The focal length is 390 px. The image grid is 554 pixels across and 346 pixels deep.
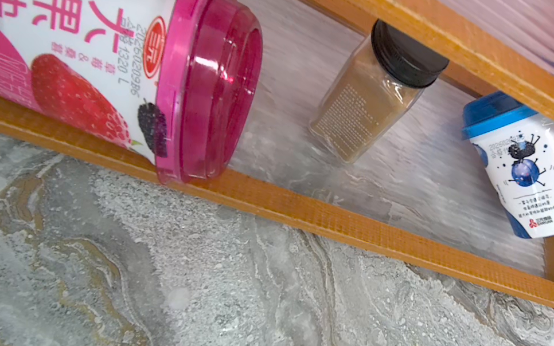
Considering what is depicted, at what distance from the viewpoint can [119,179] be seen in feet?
0.845

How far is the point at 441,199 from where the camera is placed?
30.6 cm

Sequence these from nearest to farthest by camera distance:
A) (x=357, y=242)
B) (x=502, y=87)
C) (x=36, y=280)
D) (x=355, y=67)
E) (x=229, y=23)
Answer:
1. (x=502, y=87)
2. (x=229, y=23)
3. (x=355, y=67)
4. (x=36, y=280)
5. (x=357, y=242)

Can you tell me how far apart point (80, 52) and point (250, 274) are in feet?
0.458

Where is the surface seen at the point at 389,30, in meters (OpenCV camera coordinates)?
(0.056, -0.067, 0.188)

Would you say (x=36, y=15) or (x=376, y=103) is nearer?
(x=36, y=15)

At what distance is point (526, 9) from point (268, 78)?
18.0 centimetres

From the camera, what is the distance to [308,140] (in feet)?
0.961

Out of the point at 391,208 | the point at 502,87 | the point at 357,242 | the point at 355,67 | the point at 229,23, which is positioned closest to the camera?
the point at 502,87

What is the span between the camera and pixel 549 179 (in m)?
0.248

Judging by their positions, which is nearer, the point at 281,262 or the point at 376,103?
the point at 376,103

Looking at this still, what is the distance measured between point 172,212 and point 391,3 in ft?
0.575

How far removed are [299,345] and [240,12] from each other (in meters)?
0.183

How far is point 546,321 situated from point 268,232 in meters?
0.264

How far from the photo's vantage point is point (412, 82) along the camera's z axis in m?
0.195

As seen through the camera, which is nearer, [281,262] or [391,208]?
[281,262]

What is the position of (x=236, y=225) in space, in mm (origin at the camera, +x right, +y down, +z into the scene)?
(-22, 32, 263)

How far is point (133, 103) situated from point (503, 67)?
0.523ft

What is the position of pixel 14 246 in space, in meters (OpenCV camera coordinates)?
(-0.125, 0.035, 0.235)

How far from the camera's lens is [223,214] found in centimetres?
26.4

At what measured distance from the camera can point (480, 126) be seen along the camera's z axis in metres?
0.271

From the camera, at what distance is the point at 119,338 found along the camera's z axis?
0.755 feet

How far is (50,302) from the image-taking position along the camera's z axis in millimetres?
230
